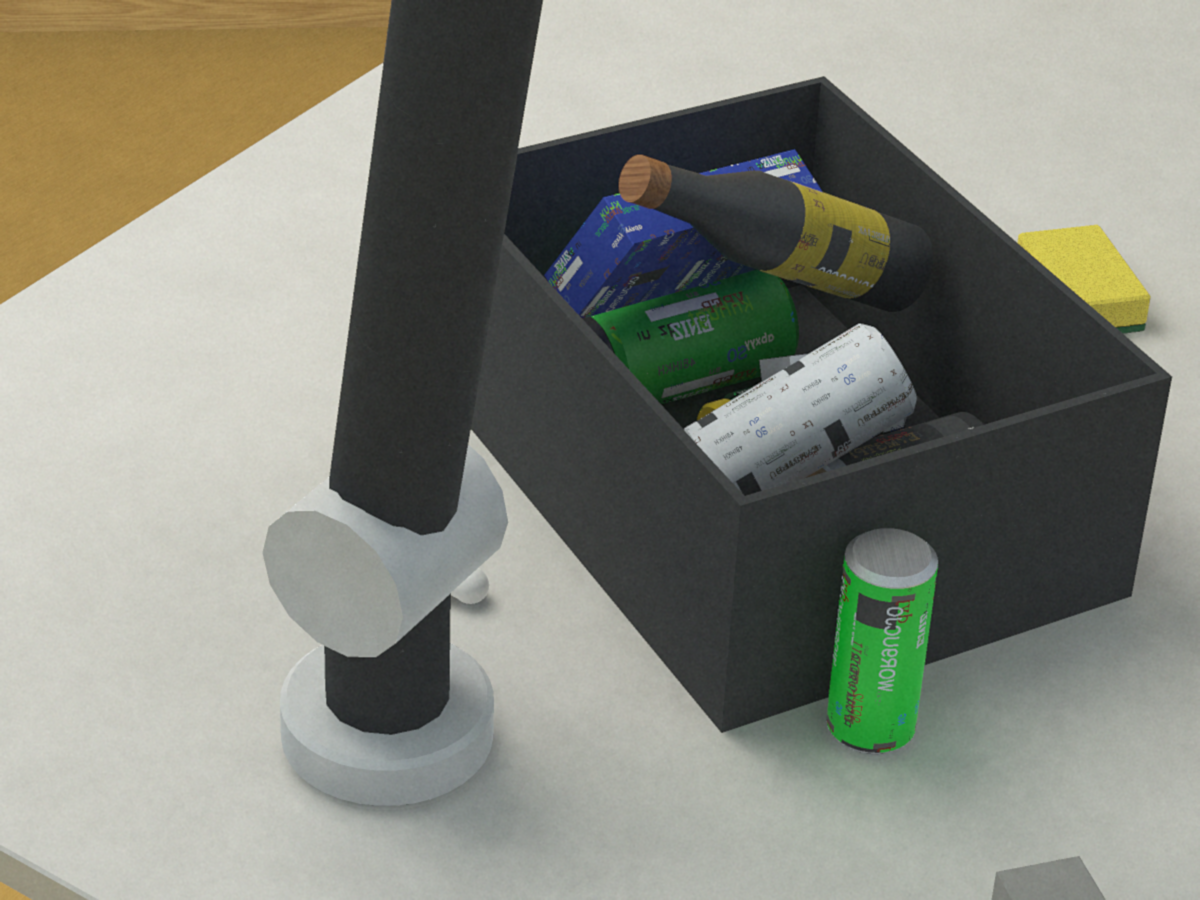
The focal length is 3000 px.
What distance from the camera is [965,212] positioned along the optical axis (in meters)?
1.946

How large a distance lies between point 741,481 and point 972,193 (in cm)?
53.0

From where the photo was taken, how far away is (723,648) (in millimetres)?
1745

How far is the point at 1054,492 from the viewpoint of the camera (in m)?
1.804

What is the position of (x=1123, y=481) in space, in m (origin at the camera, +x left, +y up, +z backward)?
(-0.320, -0.019, -1.830)

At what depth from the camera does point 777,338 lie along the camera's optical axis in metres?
2.028

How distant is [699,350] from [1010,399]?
0.687ft

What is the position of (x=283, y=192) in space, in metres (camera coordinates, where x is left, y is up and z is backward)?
(0.237, 0.193, -2.249)

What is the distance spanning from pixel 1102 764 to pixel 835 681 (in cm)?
16.7

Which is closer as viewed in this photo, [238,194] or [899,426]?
[899,426]

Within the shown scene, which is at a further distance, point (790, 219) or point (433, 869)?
point (790, 219)

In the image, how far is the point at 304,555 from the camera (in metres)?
1.640

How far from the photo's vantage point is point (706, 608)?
5.749ft

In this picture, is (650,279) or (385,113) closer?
(385,113)

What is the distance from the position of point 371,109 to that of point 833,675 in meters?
0.785

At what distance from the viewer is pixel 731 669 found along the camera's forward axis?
1.751 metres

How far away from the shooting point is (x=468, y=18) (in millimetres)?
1411
